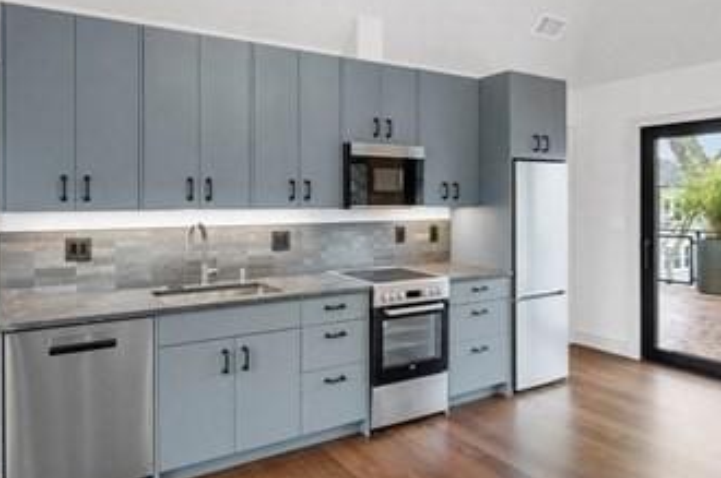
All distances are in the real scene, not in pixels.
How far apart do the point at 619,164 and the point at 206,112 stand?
387cm

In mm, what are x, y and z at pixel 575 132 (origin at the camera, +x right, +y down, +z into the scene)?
(2172, -1109, 5435)

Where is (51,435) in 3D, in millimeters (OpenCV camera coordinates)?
(-1433, 895, 2529)

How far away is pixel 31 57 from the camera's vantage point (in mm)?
2615

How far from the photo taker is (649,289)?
5.04 metres

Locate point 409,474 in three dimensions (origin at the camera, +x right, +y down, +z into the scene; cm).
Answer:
(26, 128, 308)

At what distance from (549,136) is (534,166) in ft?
1.05

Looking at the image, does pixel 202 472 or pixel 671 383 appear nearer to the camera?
pixel 202 472

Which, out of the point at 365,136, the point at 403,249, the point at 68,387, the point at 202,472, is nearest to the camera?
the point at 68,387

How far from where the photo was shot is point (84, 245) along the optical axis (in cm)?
313

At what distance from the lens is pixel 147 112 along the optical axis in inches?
116

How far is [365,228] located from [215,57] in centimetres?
176

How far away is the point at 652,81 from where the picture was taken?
188 inches

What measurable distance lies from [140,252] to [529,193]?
287 cm

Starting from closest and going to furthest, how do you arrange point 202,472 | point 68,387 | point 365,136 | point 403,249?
point 68,387 → point 202,472 → point 365,136 → point 403,249

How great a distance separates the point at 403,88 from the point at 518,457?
2.53 meters

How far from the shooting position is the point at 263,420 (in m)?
3.09

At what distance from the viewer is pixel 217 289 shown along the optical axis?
3357 mm

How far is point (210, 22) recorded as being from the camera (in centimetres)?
336

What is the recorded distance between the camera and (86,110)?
278cm

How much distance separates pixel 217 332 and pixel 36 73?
5.35 ft

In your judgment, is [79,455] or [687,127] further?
[687,127]

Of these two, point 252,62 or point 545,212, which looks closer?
point 252,62
